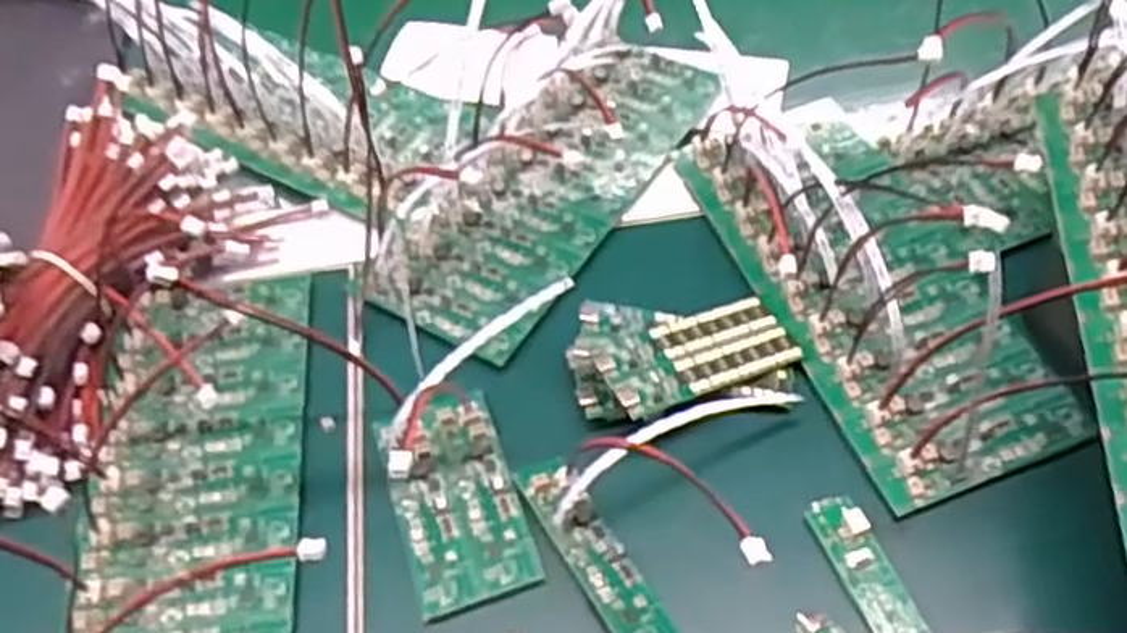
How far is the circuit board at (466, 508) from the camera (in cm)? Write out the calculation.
Edge pixels: (436, 397), (501, 595)
True size ≈ 7.7 cm
Apparent size = √((501 - 436)² + (595 - 397)²) = 208 px
Focal length ≈ 1030 px
Depth = focal length · true size / apparent size = 1030 · 7.7 / 208 = 38.1 cm
